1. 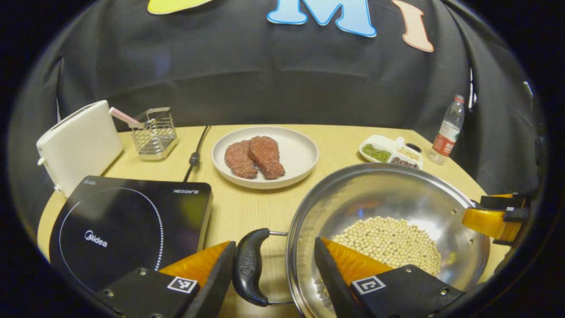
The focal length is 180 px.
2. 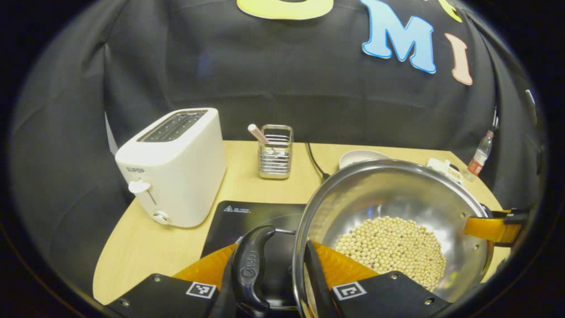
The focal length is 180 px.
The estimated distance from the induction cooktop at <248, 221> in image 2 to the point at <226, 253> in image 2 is 15cm.
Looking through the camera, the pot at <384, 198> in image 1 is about 24cm away.
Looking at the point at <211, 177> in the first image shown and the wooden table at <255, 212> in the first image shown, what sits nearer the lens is the wooden table at <255, 212> in the first image shown.
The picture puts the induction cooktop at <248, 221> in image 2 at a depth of 25cm.
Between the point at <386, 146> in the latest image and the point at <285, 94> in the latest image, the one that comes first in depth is the point at <285, 94> in the latest image.
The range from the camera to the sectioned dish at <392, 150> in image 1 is 40cm.
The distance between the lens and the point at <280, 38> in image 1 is 42cm.
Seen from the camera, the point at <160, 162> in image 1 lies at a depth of 35cm.
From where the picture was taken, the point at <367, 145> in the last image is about 65cm away.
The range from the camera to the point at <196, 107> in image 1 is 51cm.
